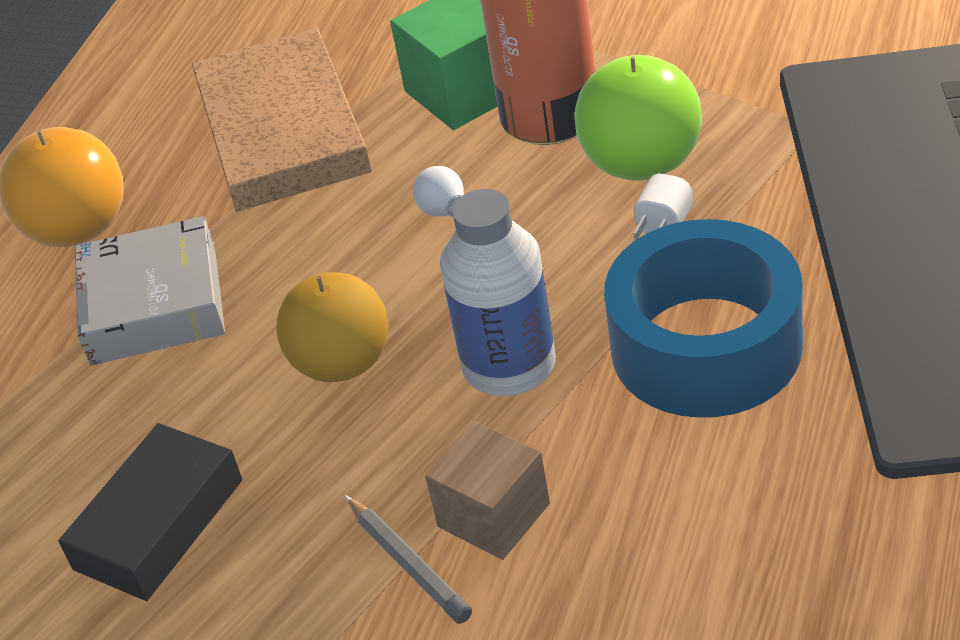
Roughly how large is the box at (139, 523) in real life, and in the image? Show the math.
True size: about 9.3 cm
Edge pixels: (96, 579), (205, 440)
Apparent size = sqrt((205 - 96)^2 + (579 - 440)^2) = 177 px
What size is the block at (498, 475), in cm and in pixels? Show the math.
True size: about 6.2 cm
Edge pixels: (451, 533), (524, 445)
Apparent size = sqrt((524 - 451)^2 + (533 - 445)^2) = 114 px
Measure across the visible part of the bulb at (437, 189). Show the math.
True size: about 3.0 cm
Edge pixels: (428, 213), (447, 168)
Apparent size = sqrt((447 - 428)^2 + (213 - 168)^2) = 49 px
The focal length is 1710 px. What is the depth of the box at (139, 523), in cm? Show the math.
Depth = focal length * true size / apparent size = 1710 * 9.3 / 177 = 89.8 cm
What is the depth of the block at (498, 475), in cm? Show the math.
Depth = focal length * true size / apparent size = 1710 * 6.2 / 114 = 93.0 cm
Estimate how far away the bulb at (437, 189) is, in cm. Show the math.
Depth = focal length * true size / apparent size = 1710 * 3.0 / 49 = 104.7 cm
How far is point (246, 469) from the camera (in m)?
0.947
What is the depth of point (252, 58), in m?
1.184
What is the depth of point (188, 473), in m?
0.914
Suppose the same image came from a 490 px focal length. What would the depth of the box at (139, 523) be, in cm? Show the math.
Depth = focal length * true size / apparent size = 490 * 9.3 / 177 = 25.7 cm
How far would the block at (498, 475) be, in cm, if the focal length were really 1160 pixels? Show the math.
Depth = focal length * true size / apparent size = 1160 * 6.2 / 114 = 63.1 cm
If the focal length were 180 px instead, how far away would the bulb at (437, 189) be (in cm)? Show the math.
Depth = focal length * true size / apparent size = 180 * 3.0 / 49 = 11.0 cm
